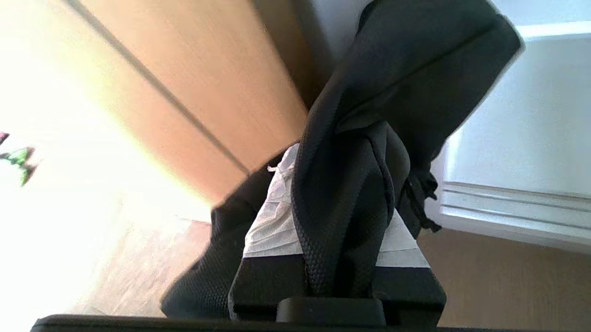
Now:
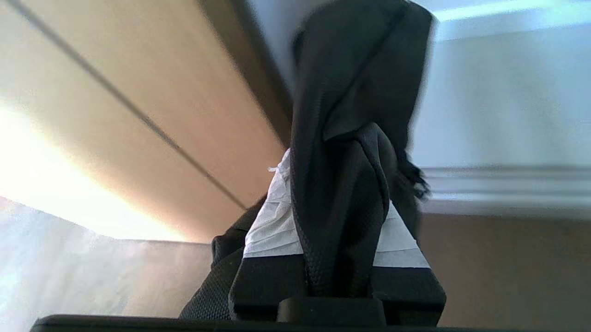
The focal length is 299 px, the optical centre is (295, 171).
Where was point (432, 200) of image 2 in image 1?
[488, 223]
